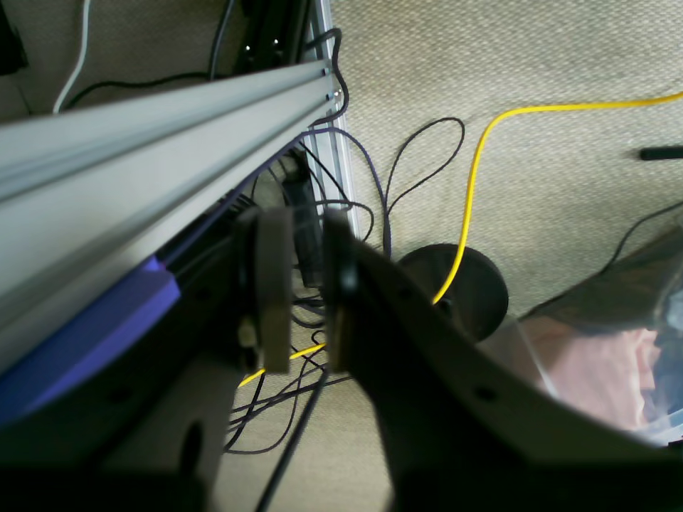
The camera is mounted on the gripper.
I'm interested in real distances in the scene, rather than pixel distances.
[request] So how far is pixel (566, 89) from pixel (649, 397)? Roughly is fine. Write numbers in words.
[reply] forty-three centimetres
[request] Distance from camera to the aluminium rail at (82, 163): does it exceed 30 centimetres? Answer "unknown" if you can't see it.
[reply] no
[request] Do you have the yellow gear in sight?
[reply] no
